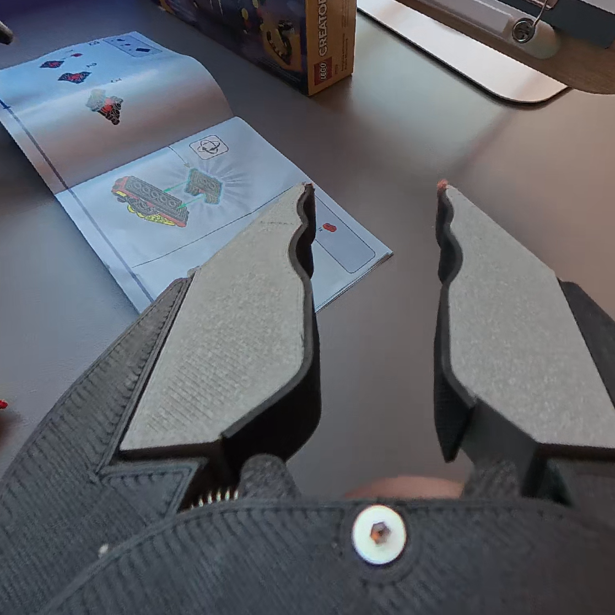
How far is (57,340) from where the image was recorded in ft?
0.65

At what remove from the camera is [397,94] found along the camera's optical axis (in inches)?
10.77

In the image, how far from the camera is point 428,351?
0.19 meters

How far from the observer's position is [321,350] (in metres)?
0.19

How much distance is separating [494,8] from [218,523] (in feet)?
0.80

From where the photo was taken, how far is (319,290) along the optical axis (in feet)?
0.67

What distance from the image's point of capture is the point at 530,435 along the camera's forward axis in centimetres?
6.4

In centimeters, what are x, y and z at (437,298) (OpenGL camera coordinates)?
(6.2, 0.5, -19.9)

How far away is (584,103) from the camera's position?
0.27 meters

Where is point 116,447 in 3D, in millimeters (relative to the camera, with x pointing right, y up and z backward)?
(-25, -18, -72)

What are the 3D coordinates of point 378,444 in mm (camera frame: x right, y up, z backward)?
(29, -48, -172)

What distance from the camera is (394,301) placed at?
200 mm

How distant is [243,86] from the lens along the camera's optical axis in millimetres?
279
